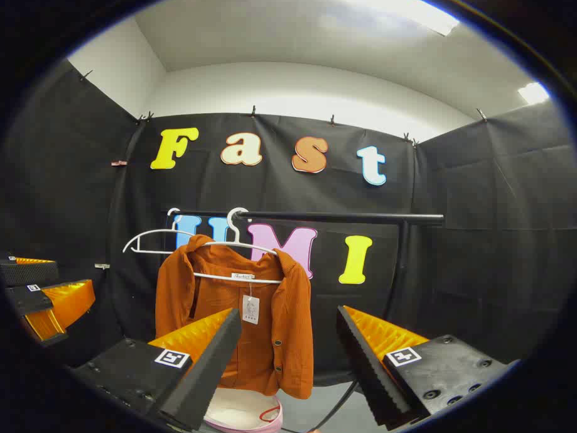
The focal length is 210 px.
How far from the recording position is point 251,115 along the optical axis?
1060 millimetres

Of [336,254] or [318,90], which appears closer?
[336,254]

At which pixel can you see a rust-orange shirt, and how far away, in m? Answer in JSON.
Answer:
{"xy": [286, 345], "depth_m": 0.432}

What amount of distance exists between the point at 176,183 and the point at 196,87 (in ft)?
3.003

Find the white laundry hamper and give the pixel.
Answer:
(242,417)

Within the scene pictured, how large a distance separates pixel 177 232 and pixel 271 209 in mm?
511

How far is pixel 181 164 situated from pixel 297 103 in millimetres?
908

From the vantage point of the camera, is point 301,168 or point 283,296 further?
point 301,168

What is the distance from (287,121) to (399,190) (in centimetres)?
83.9

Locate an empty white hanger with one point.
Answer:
(148,238)

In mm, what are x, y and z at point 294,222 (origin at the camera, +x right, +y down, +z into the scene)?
(31, 35, 984)

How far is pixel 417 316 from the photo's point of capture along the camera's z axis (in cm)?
85.0

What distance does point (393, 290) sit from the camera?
0.261 metres

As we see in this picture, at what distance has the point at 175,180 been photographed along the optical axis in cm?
95.0

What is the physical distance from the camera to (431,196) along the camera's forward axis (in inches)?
39.62

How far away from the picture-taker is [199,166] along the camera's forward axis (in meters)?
0.974

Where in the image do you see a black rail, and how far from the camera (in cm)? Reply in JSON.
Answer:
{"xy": [336, 217], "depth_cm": 33.7}

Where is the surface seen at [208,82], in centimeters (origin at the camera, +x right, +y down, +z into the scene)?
(-61.7, -117.7, 111.1)

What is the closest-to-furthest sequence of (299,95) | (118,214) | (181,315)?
(181,315)
(118,214)
(299,95)

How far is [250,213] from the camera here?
0.441 m

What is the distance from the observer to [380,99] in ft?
4.296
